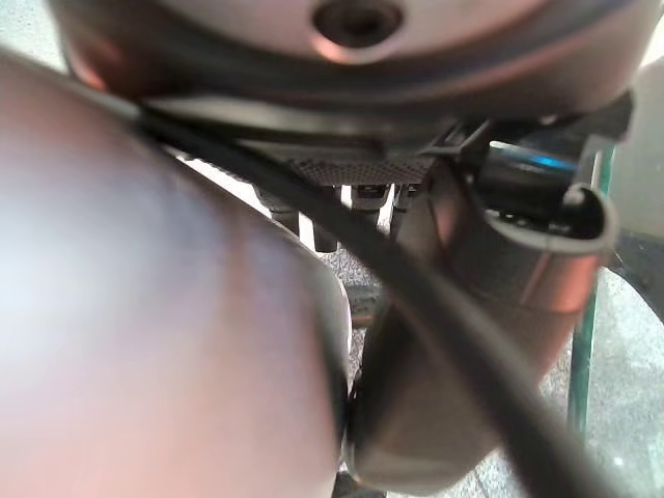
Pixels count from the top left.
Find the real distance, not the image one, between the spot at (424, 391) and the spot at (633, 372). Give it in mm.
728 millimeters
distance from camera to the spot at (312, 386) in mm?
79 millimeters
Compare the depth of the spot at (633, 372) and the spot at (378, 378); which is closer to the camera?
the spot at (378, 378)
